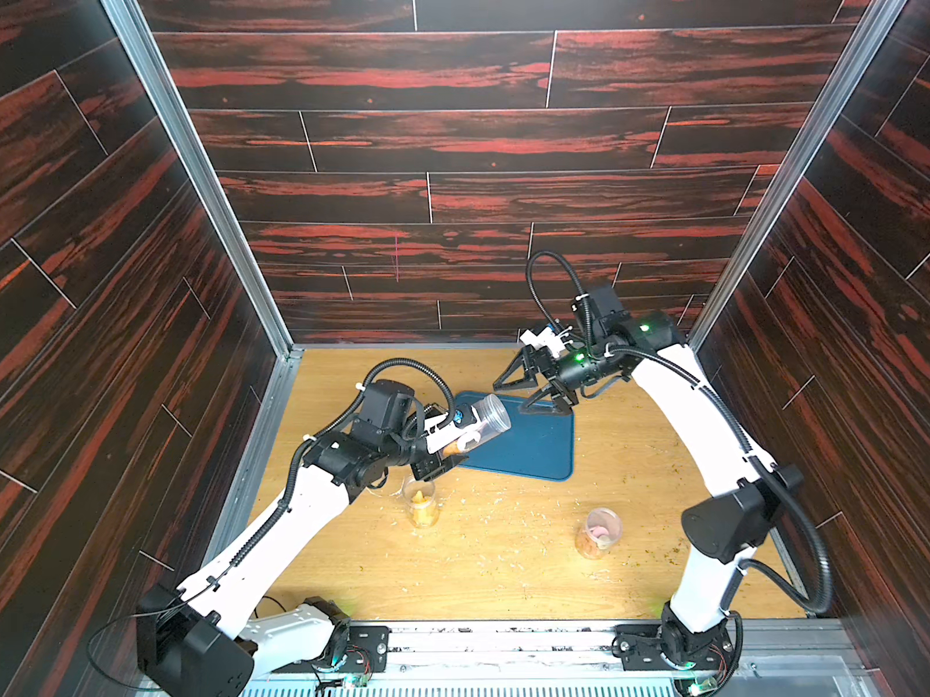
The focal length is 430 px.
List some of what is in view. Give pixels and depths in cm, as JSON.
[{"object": "clear jar with pink cookie", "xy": [601, 533], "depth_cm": 83.7}]
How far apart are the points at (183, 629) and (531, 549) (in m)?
0.607
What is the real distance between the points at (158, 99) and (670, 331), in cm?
93.9
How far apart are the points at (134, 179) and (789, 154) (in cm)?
121.5
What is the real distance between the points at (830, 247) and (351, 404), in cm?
89.0
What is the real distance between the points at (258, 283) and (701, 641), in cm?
117.2
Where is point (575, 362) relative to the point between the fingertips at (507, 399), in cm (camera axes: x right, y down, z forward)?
9.5, -5.8, -7.4
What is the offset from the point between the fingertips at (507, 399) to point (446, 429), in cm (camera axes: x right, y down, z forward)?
-9.8, 4.1, -8.5
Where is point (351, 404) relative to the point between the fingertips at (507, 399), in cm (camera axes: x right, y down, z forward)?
-22.6, 0.2, -12.8
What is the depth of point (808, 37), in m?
0.709
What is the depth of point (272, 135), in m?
0.815
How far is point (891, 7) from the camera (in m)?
0.661
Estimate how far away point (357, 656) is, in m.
0.740
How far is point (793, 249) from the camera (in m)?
0.876
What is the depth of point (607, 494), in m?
0.947
